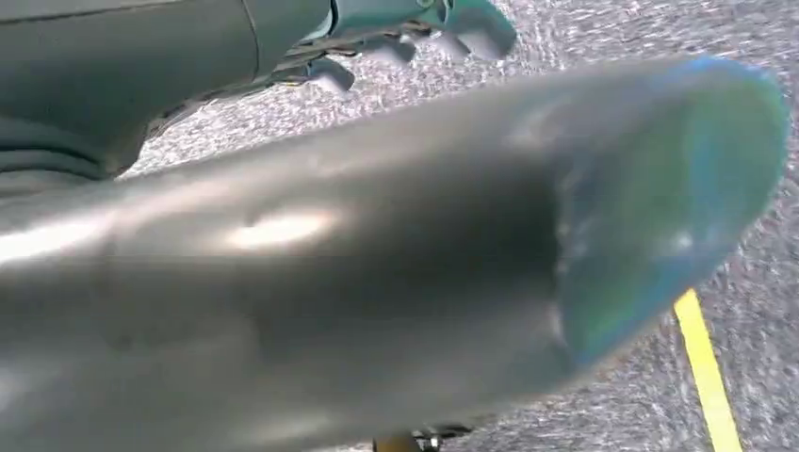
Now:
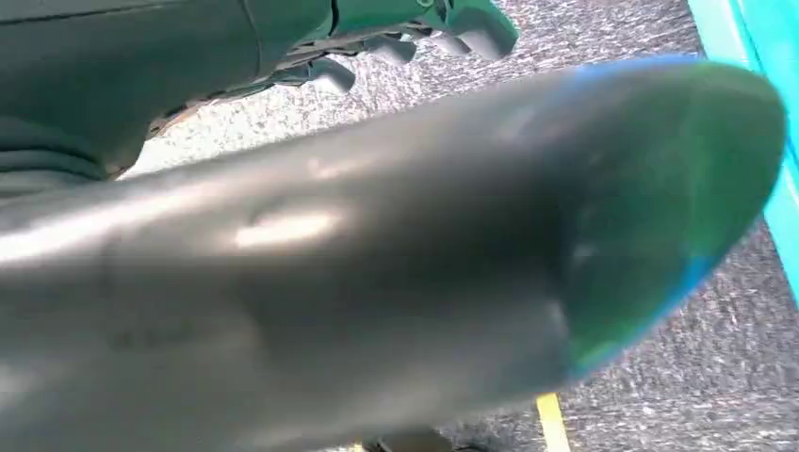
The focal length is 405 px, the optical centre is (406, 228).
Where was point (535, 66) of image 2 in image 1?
hidden
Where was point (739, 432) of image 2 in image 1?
out of view
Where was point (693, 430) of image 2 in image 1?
out of view
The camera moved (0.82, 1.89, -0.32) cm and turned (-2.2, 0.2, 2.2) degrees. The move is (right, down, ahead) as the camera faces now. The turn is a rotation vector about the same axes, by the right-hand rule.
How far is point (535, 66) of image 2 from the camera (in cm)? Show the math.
In image 1: hidden, so can't triangulate
Depth ~ 46.3 cm
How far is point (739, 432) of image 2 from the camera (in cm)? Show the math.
In image 1: out of view, so can't triangulate
Depth ~ 40.8 cm
